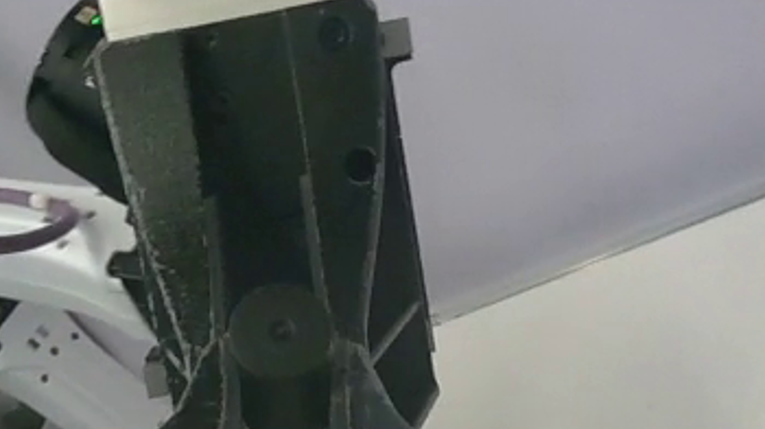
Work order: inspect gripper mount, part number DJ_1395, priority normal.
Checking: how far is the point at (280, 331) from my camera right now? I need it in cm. about 12.7 cm
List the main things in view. A black gripper-like mechanism, white panels with small holes, a purple cable and a plain pale surface are in view.
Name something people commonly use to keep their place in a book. A bookmark
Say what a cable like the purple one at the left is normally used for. Carrying power or signals
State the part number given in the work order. The part number in the work order is DJ_1395.
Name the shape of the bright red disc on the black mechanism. The disc is round, but dark, not red.
